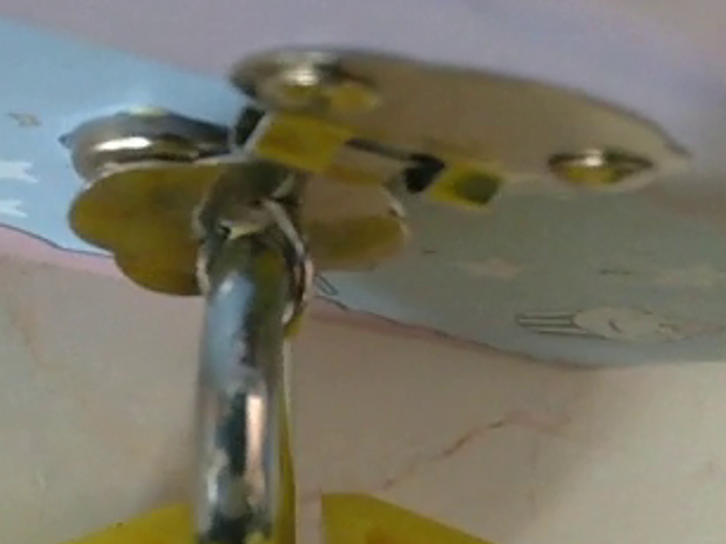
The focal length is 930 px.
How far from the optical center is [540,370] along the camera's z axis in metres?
0.13

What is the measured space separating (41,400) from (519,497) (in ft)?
0.21

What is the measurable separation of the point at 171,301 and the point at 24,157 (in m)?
0.04

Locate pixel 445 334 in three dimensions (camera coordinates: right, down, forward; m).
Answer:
(0.010, 0.007, 0.116)

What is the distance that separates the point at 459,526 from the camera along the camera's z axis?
12.0cm

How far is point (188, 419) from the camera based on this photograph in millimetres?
101

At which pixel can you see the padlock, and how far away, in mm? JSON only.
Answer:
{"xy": [247, 403], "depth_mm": 65}

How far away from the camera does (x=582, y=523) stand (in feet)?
0.43

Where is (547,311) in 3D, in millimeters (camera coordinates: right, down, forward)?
(18, 4, 96)

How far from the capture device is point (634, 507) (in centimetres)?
13.8

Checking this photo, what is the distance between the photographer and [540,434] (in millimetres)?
130

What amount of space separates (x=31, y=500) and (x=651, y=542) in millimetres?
89

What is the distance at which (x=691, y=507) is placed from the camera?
0.476 feet

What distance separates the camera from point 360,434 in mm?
113

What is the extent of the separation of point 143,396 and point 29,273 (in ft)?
0.06
